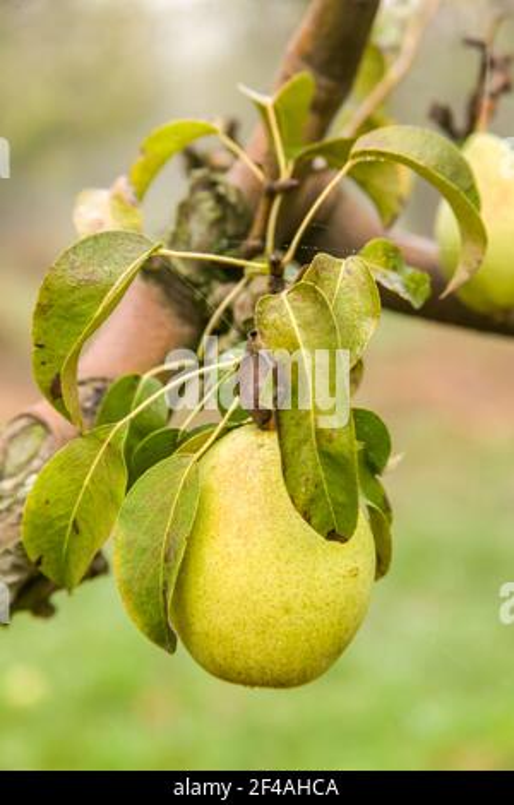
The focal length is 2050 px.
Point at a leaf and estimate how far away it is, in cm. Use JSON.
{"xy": [312, 425], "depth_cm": 64.7}
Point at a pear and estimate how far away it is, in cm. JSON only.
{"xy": [264, 572], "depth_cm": 69.1}
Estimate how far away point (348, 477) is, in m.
0.649
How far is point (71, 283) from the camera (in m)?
0.687
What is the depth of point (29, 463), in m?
0.891
